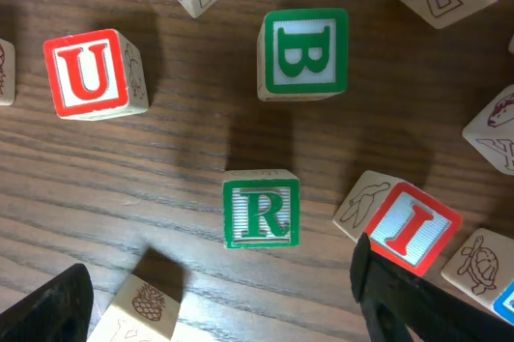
[request] Pushing it toward the image centre, which direction does the red-edged cube at <414, 225> go: right or left?
[reply] left
[request] If a wiper moved leftward across the whole photo, which would it pass later, the red-edged cube at <414, 225> or the block at <94, 62>?
[reply] the block
[request] Could the gripper sweep through the whole left half of the photo and hit the block at <94, 62>?
[reply] yes
[request] Picture a shutter sliding up over the image from the bottom. Which gets covered first: the red-edged cube at <414, 225> or the block at <94, 62>?
[reply] the red-edged cube
